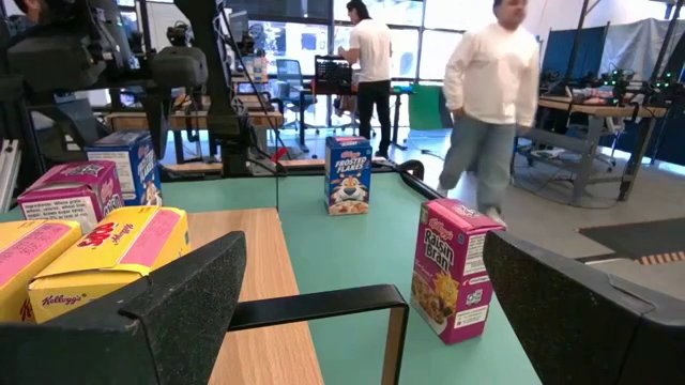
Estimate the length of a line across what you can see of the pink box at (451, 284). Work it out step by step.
Real size ≈ 13.4 cm
Endpoints: (444, 342), (463, 204)
Size in the image = sqrt((463 - 444)^2 + (342 - 204)^2) = 139 px
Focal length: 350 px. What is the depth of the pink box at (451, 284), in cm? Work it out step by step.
Depth = focal length * real size / size in the image = 350 * 13.4 / 139 = 33.7 cm
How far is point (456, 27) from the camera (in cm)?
453.0
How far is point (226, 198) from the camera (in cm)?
64.7
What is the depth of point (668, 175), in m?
4.154
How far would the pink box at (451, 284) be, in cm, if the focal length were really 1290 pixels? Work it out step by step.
Depth = focal length * real size / size in the image = 1290 * 13.4 / 139 = 124.4 cm
